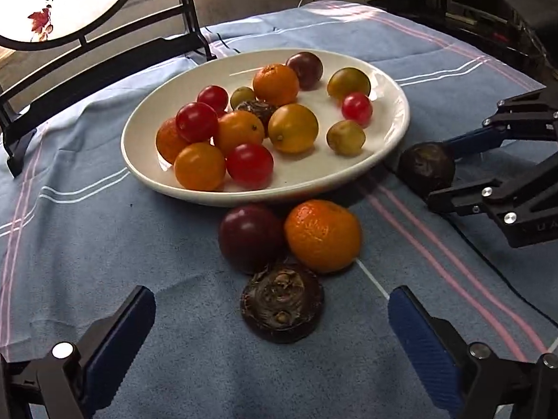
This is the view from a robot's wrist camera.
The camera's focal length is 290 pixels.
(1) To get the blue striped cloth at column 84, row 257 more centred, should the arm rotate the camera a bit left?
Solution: yes
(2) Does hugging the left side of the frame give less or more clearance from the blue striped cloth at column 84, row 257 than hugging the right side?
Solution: less
